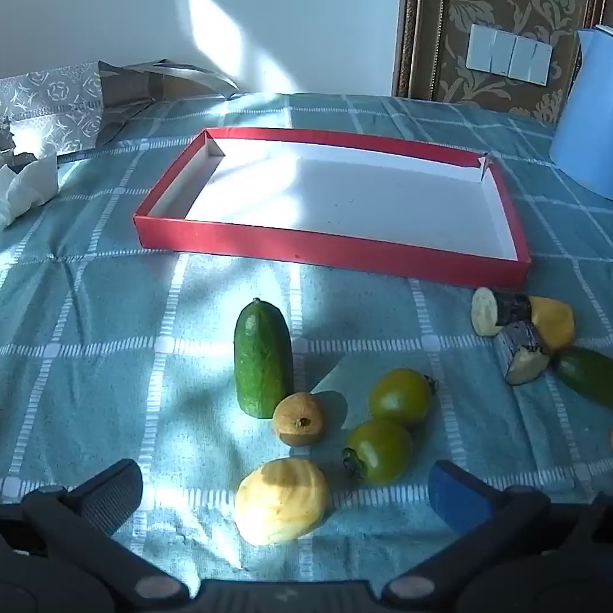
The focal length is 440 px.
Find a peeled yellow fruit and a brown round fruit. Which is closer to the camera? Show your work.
Peeled yellow fruit: pixel (281, 498), depth ≈ 19.2 cm
Brown round fruit: pixel (298, 423), depth ≈ 22.5 cm
Comparison: 19.2 < 22.5
Closer to the camera: peeled yellow fruit
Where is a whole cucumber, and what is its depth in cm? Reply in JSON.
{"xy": [595, 375], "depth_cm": 24.0}
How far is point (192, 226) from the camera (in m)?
0.313
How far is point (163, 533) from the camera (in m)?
0.209
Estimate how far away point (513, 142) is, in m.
0.500
